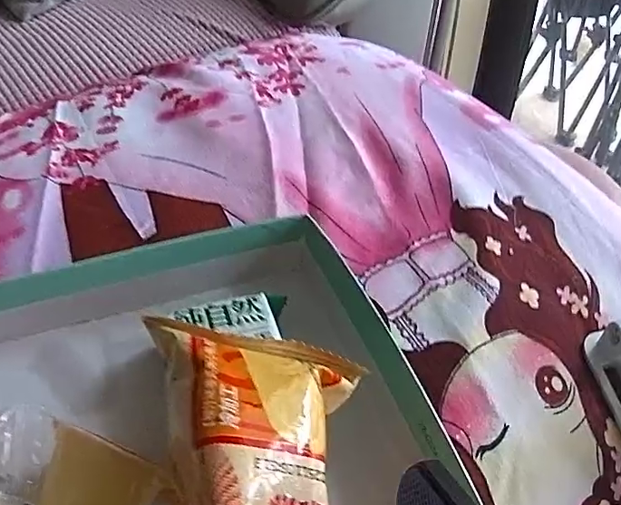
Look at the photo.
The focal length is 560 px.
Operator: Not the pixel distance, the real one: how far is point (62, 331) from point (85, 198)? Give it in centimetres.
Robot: ~9.3 cm.
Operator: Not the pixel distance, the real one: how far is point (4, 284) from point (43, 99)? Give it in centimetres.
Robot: ~22.0 cm.
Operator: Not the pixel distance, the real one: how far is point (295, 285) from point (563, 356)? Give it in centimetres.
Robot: ~12.8 cm.
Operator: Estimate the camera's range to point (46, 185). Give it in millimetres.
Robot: ~285 mm.
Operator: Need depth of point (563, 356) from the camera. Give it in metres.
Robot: ~0.234 m.
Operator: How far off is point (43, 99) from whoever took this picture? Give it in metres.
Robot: ~0.361 m.
